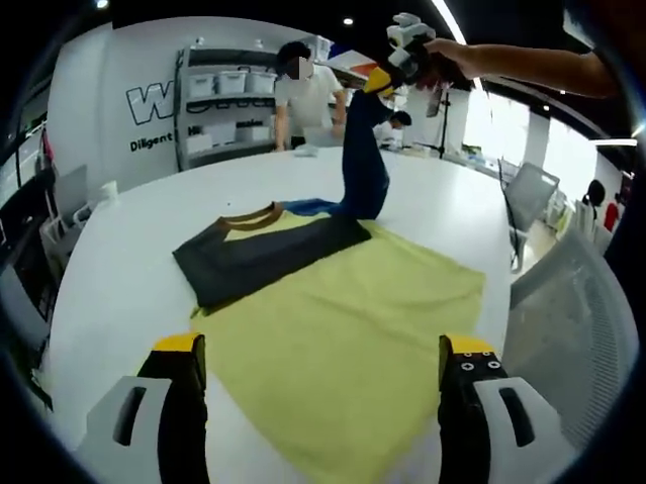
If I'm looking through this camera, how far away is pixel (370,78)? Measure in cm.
Approximately 24.5 cm
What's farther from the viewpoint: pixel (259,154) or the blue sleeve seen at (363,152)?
Pixel (259,154)
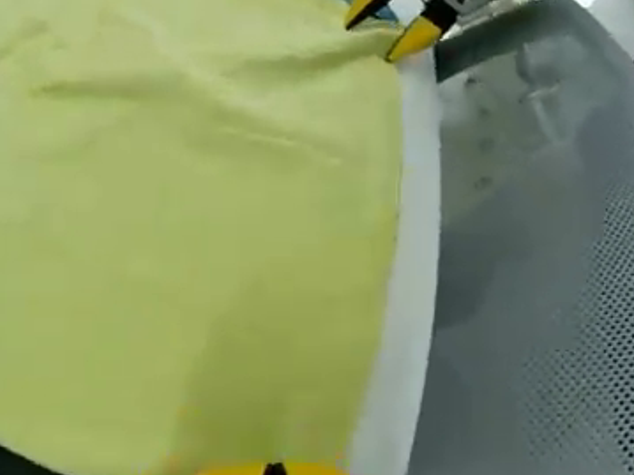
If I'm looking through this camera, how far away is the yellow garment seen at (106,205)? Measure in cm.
Approximately 12.7 cm
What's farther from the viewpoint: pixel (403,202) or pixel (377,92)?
Pixel (377,92)
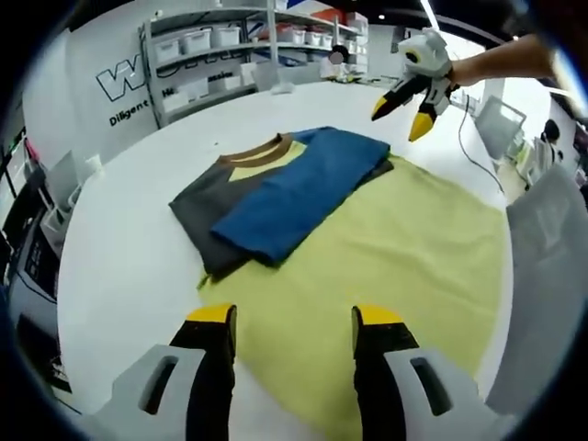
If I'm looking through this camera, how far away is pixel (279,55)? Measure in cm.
Approximately 247.5 cm
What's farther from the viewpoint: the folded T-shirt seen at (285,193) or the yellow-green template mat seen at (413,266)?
The folded T-shirt
